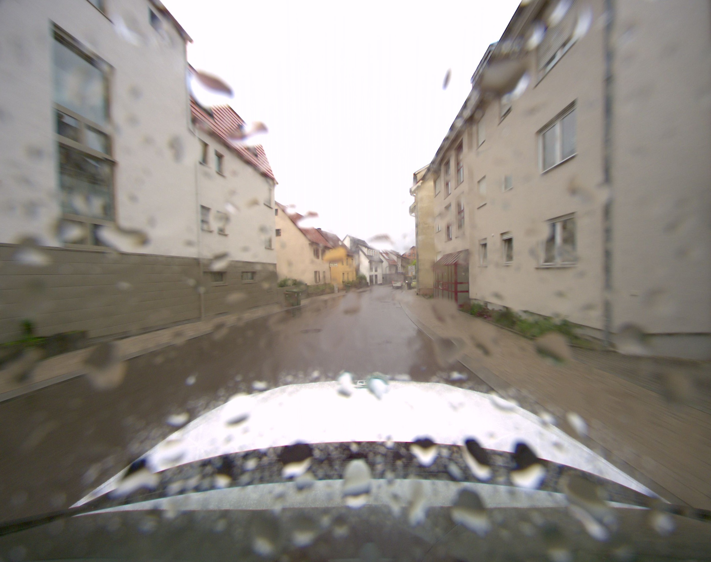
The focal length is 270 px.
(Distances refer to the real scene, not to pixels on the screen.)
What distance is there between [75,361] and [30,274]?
237 cm

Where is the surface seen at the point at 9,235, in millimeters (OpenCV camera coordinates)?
(-7429, -912, 5629)

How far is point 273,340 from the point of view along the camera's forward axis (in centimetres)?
695

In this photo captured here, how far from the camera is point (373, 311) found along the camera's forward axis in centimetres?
1330

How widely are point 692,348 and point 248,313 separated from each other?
1478 centimetres

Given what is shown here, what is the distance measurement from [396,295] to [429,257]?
2264 cm

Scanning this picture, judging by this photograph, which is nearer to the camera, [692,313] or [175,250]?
[692,313]

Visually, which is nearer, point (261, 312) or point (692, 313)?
point (692, 313)

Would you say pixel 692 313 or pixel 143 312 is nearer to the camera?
pixel 692 313

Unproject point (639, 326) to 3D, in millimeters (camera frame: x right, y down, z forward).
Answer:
(5897, 984, 5621)

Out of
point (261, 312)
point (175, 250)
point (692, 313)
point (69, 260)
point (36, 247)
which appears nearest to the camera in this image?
point (692, 313)

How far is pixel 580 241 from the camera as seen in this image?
21.4ft

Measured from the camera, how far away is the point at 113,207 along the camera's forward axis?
8029 mm

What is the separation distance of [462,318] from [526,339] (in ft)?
11.7

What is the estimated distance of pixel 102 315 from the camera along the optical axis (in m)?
7.46

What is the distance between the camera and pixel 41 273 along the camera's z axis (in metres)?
6.13

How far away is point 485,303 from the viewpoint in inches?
437

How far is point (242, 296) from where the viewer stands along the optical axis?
47.8 feet

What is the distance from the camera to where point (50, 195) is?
249 inches

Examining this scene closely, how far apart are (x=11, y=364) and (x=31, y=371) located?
0.98m

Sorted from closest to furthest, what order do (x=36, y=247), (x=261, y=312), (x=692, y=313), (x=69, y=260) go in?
(x=692, y=313) < (x=36, y=247) < (x=69, y=260) < (x=261, y=312)

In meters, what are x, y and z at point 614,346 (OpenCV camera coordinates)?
(5.44, 1.41, 5.70)

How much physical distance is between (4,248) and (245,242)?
9.62 m
